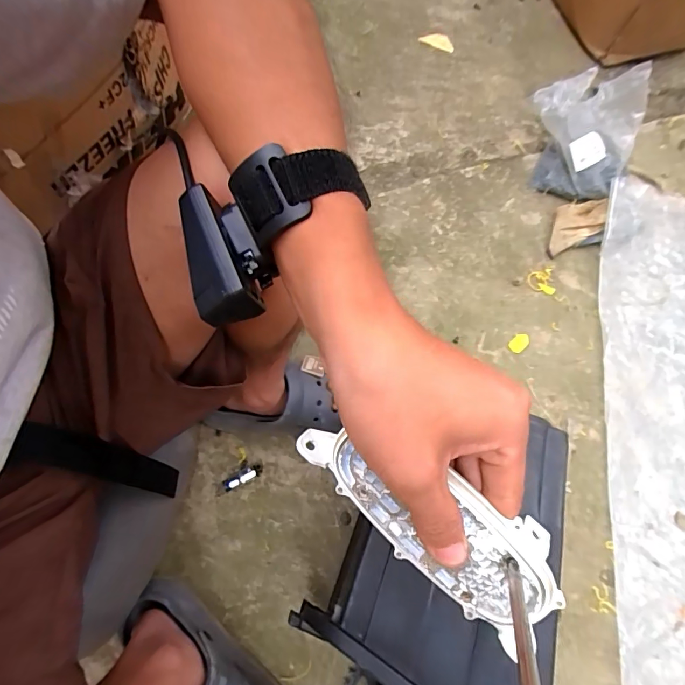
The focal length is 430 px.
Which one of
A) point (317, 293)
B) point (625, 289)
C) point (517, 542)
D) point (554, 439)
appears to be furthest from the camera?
point (625, 289)

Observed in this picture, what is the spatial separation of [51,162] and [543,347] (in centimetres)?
76.3

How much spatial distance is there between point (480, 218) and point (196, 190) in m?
0.648

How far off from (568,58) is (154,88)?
80.3 centimetres

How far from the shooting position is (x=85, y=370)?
14.67 inches

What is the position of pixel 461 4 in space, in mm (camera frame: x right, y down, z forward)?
(263, -746, 948)

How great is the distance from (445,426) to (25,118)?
0.616 metres

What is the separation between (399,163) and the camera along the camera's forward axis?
79.8cm

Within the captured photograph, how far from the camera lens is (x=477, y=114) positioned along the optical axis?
82.9 centimetres

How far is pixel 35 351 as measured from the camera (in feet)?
1.063

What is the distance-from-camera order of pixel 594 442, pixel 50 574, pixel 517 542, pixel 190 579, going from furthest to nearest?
pixel 594 442
pixel 190 579
pixel 50 574
pixel 517 542

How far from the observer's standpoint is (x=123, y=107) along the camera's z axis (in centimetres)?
62.3

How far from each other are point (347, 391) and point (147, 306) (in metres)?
0.210

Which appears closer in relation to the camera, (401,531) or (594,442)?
(401,531)

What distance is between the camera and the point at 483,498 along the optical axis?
208 mm

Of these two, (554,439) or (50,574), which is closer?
(50,574)

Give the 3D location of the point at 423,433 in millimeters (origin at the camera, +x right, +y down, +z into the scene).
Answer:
(32, 36, 170)

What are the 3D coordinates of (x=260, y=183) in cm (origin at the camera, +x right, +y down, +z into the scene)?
(-3.5, -6.8, 18.4)

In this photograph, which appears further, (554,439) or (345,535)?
(345,535)

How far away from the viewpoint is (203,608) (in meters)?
0.554

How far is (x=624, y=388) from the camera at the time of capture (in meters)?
0.668

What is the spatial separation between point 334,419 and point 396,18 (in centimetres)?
85.6

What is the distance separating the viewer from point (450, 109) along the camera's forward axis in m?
0.841
